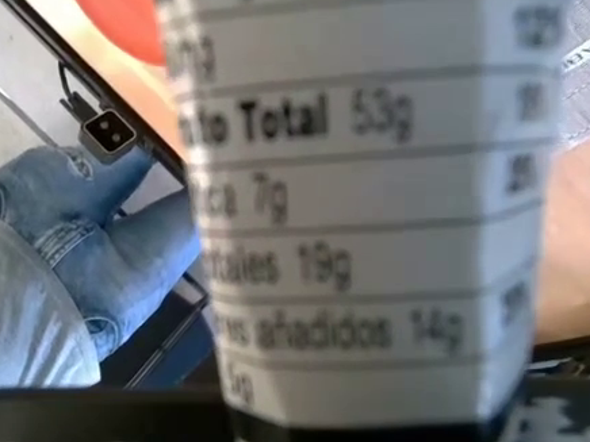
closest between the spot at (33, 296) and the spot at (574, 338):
the spot at (574, 338)
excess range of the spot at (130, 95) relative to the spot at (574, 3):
21.1 cm
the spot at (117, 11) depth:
37.7 cm
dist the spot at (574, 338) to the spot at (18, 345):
62.3 cm
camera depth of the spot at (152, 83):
43.9 cm
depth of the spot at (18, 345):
54.7 cm
